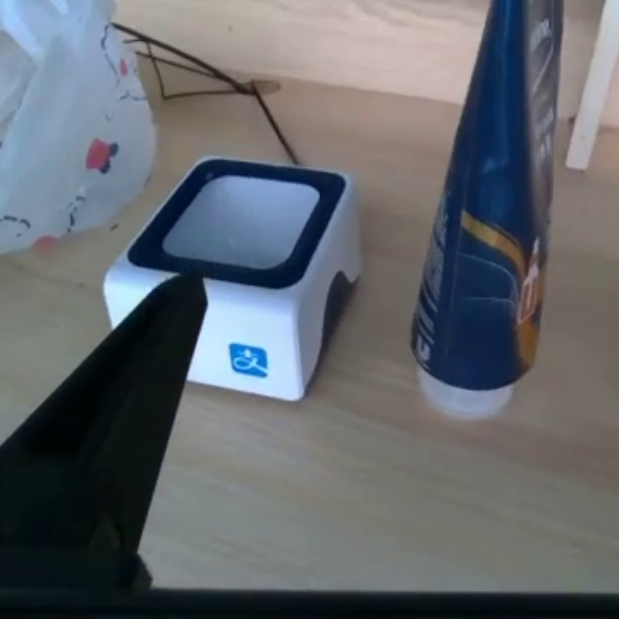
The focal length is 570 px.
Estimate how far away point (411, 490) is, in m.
0.243
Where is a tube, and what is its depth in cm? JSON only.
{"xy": [490, 207], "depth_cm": 17.9}
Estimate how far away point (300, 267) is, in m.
0.256
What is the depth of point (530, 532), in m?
0.230
